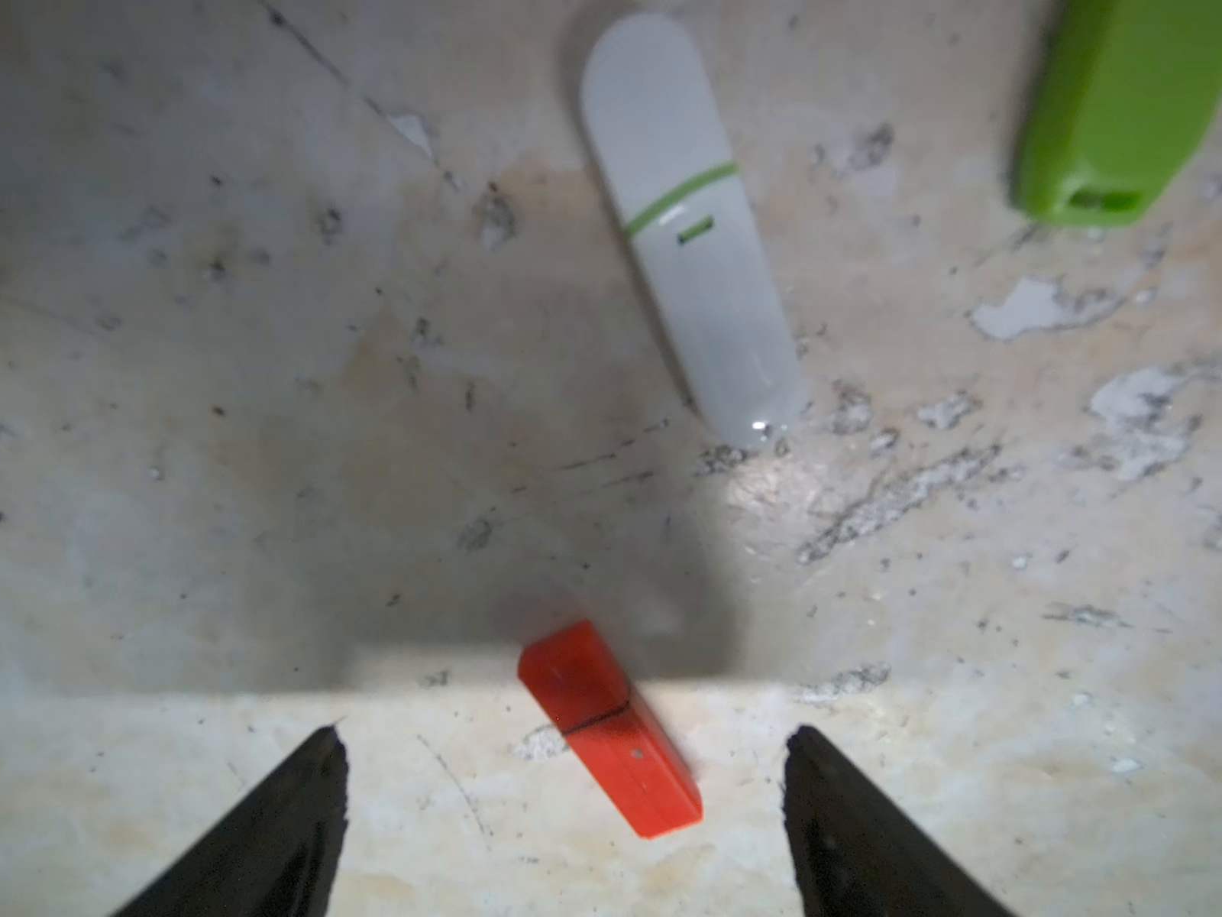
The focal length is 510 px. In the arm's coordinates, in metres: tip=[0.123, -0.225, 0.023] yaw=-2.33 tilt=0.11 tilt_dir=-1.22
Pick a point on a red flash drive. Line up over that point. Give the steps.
Red flash drive: at (570, 673)
Where the gripper would land: (580, 706)
Gap right in the image ≈ -0.002 m
Gap up in the image ≈ 0.006 m
Image right, in the arm's axes = (cos(yaw), sin(yaw)) = (cos(-2.33), sin(-2.33)) = (-0.688, -0.725)
Image up, in the arm's axes = (-sin(yaw), cos(yaw)) = (0.725, -0.688)
Move = gap right × image right + gap up × image up = -0.002 × (-0.688, -0.725) + 0.006 × (0.725, -0.688) = (0.006, -0.003) m
New position = tip + move = (0.123, -0.225) + (0.006, -0.003) = (0.129, -0.228) m
Length of the move = √(0.006² + (-0.003)²) = 0.007 m
Lined up to begin with (within 0.02 m)? 0.007 < 0.02, so yes
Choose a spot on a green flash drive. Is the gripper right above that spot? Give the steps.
Green flash drive: at (1141, 65)
Where the gripper would land: (580, 706)
Gap right in the image ≈ 0.070 m
Gap up in the image ≈ 0.101 m
Image right, in the arm's axes = (cos(yaw), sin(yaw)) = (cos(-2.33), sin(-2.33)) = (-0.688, -0.725)
Image up, in the arm's axes = (-sin(yaw), cos(yaw)) = (0.725, -0.688)
Move = gap right × image right + gap up × image up = 0.070 × (-0.688, -0.725) + 0.101 × (0.725, -0.688) = (0.025, -0.120) m
New position = tip + move = (0.123, -0.225) + (0.025, -0.120) = (0.148, -0.345) m
Length of the move = √(0.025² + (-0.120)²) = 0.123 m
Lined up (within 0.02 m)? 0.123 ≥ 0.02, so no
